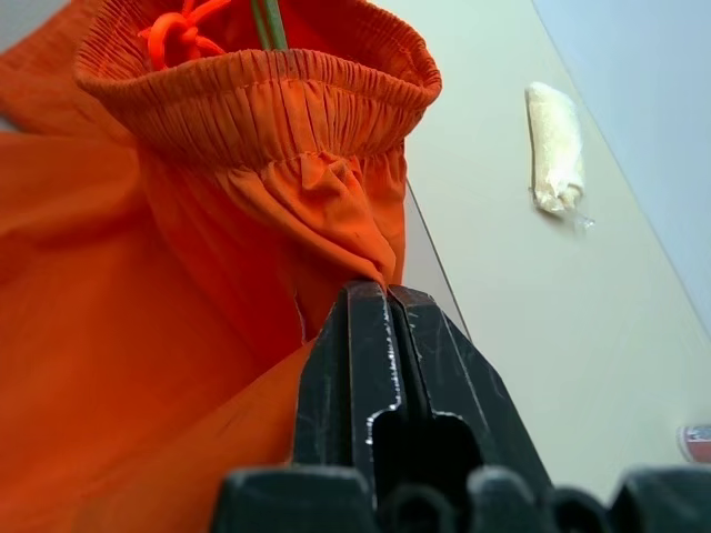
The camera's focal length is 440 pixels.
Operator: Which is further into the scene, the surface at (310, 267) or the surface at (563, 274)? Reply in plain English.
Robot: It's the surface at (563, 274).
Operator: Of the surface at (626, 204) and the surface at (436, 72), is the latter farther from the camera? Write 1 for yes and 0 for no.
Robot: 0
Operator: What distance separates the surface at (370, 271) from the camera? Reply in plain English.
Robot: 10.1 centimetres or so.
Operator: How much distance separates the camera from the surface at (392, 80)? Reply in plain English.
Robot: 11.2 centimetres.
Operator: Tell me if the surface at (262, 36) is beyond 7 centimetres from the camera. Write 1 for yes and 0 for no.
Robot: 1
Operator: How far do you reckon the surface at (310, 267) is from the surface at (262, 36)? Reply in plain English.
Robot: Looks like 7.5 centimetres.
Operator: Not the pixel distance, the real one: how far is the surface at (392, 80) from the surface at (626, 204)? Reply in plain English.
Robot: Around 56.4 centimetres, point to point.
